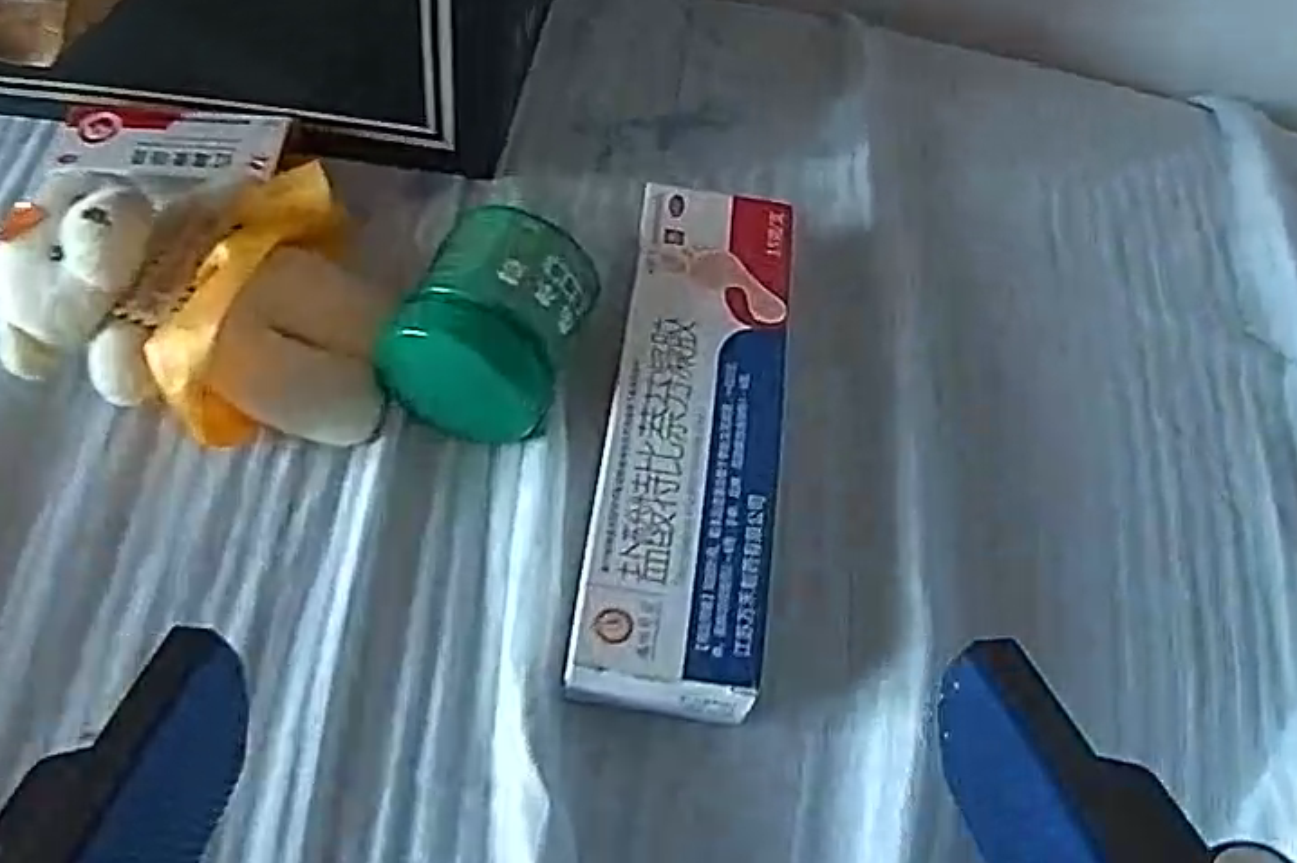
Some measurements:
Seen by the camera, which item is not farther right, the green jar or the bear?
the bear
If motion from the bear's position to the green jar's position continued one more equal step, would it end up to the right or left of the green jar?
right
